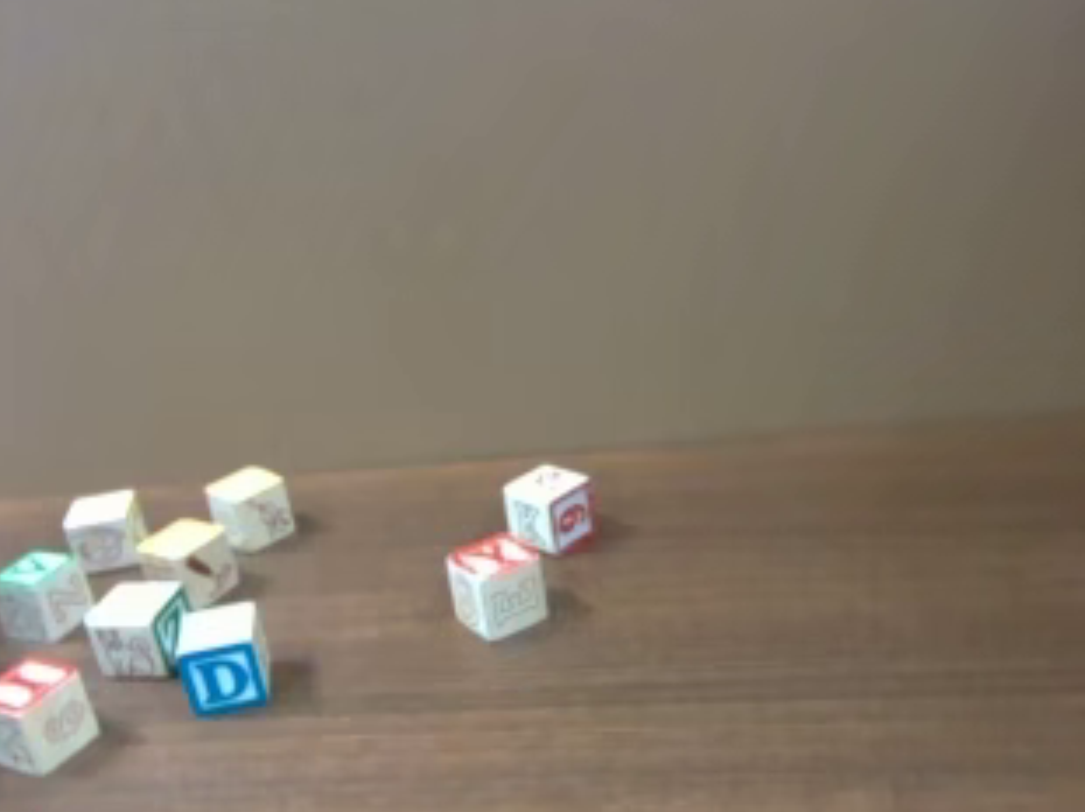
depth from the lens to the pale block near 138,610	18.3 in
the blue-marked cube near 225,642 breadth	1.4 in
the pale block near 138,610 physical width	1.4 in
